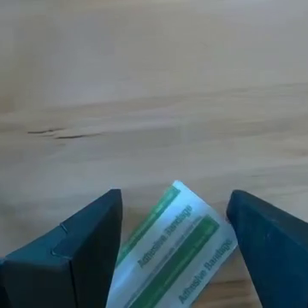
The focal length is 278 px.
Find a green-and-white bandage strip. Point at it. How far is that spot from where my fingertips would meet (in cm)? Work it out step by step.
Where the fingertips would meet: pixel (183, 205), depth ≈ 11.0 cm
Green-and-white bandage strip: pixel (177, 248), depth ≈ 10.2 cm
Ahead = object depth − fingertip depth = 10.2 − 11.0 = -0.8 cm
Right of the fingertips ≈ -0.3 cm
Down from the fingertips ≈ 1.5 cm
Distance = √(ahead² + right² + down²) = √((-0.8)² + (-0.3)² + 1.5²) = 1.7 cm
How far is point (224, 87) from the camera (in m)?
0.12
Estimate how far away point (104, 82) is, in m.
0.12
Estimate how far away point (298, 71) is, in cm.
11.6
